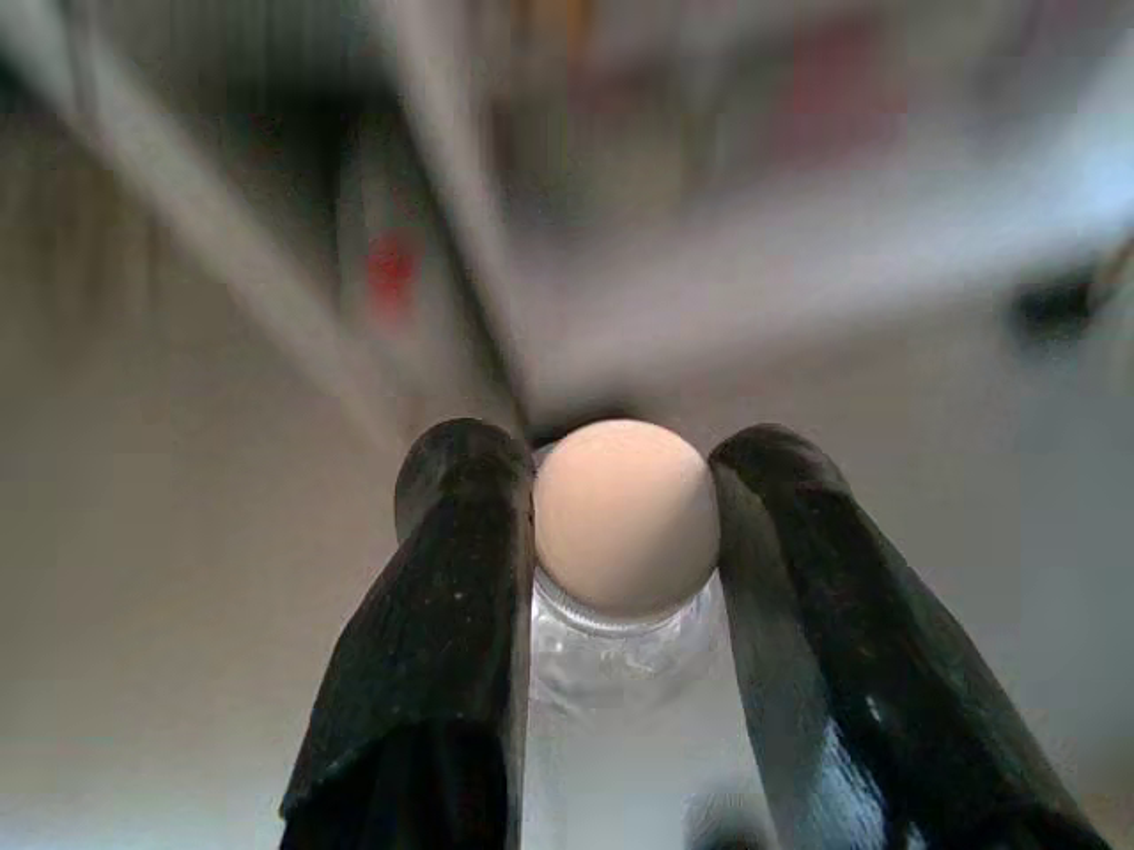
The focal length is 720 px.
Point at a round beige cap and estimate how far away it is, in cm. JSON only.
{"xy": [624, 516], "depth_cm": 9.2}
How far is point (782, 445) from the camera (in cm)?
8.9
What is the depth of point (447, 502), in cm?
7.9
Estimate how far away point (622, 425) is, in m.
0.101
